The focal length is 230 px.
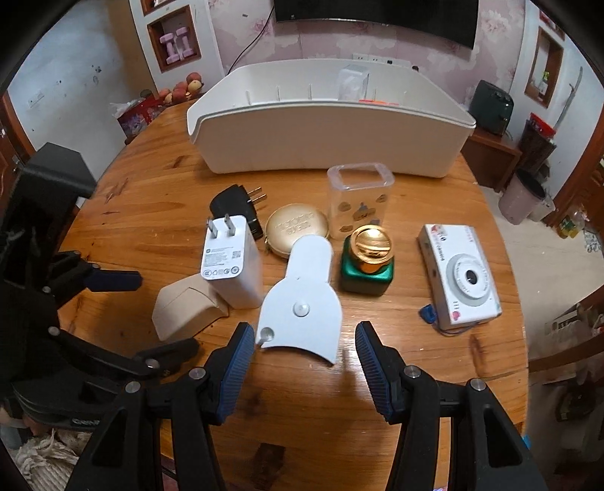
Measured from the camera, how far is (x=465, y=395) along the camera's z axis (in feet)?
0.201

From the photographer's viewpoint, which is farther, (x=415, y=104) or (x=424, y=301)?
(x=415, y=104)

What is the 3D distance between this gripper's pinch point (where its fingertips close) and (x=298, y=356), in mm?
35

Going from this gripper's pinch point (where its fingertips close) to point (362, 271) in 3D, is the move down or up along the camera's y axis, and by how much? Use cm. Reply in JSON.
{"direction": "up", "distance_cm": 3.4}

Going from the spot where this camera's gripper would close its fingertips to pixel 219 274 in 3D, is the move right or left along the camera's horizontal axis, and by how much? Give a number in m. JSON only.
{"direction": "left", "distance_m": 0.049}

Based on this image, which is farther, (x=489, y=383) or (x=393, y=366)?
(x=489, y=383)

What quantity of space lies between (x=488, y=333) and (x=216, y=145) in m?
0.310

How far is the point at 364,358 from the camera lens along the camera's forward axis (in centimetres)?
10.2

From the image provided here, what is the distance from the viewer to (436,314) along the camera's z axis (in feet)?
0.514

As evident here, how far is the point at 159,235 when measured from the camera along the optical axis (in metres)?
0.215

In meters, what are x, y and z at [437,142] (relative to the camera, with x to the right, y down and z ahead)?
(0.132, -0.124, 0.181)

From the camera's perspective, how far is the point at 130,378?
0.083 meters

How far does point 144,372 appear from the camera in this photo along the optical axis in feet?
0.290

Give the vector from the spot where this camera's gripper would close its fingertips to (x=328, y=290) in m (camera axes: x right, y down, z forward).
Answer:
(0.014, -0.022, 0.015)

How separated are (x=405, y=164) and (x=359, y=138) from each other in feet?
0.200

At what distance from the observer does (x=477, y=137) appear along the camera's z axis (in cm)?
80.8

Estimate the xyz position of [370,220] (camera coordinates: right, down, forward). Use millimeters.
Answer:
(52, -37, 179)

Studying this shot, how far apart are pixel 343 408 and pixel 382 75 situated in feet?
1.524

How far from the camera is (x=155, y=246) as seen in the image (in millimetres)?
207

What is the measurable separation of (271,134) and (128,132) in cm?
115.2

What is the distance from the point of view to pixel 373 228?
0.148 meters

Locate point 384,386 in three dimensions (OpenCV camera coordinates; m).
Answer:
(0.029, 0.043, 0.073)

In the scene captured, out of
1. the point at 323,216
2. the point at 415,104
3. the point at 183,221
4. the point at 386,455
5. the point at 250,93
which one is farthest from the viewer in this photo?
the point at 250,93

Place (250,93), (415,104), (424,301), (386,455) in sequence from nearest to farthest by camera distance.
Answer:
1. (386,455)
2. (424,301)
3. (415,104)
4. (250,93)

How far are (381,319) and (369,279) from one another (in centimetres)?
3.5

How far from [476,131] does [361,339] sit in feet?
4.514

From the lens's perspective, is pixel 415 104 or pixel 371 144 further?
pixel 415 104
